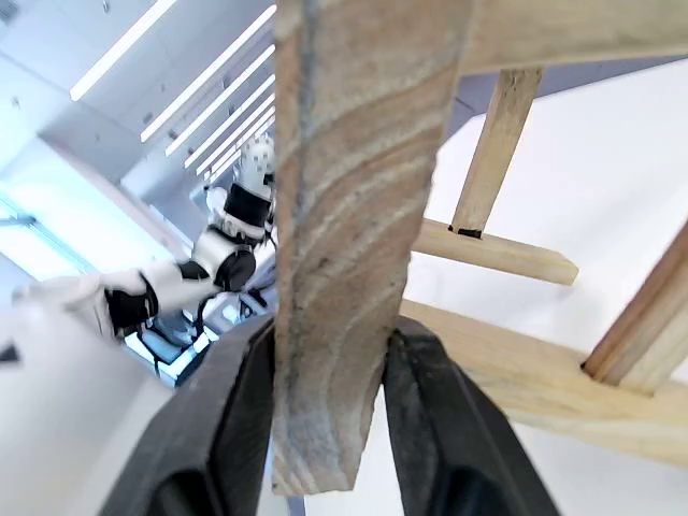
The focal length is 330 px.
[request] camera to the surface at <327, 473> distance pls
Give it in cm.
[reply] 10.3 cm
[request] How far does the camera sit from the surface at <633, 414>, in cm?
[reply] 10.6 cm
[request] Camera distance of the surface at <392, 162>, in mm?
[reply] 67 mm
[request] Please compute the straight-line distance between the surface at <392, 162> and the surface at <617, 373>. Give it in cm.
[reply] 10.3 cm
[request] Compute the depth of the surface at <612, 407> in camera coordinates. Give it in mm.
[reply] 106 mm
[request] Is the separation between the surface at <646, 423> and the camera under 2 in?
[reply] no
